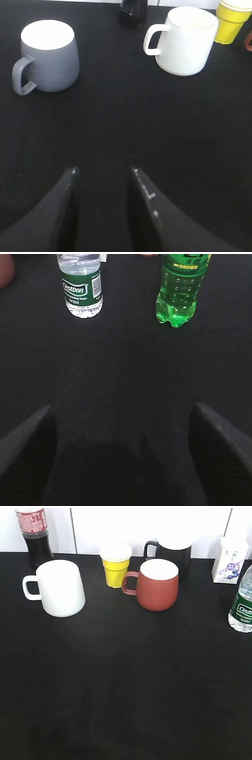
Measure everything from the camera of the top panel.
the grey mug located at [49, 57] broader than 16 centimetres no
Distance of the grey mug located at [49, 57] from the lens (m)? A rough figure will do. 0.36 metres
